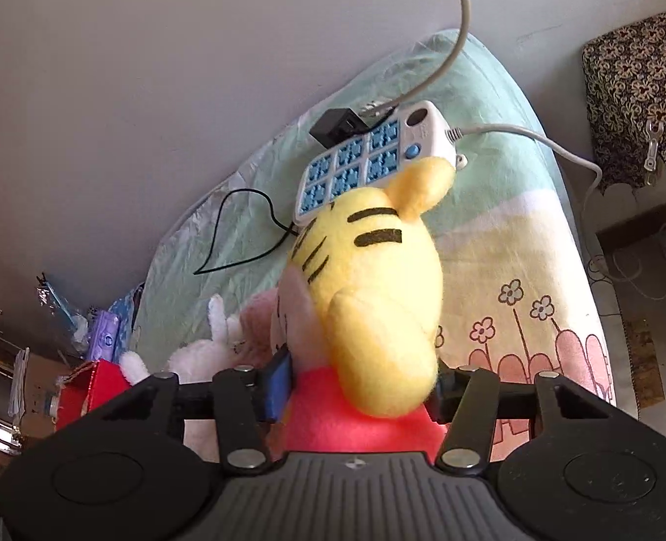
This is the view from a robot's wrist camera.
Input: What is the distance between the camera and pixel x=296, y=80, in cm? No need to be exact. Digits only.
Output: 48
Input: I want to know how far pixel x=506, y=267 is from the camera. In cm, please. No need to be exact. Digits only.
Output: 22
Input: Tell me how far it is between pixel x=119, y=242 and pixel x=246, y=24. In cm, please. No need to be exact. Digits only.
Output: 65
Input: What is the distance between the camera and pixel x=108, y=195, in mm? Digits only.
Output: 682
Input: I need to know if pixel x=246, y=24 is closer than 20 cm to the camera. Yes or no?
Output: No
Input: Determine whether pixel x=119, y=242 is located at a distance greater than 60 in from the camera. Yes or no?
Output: No
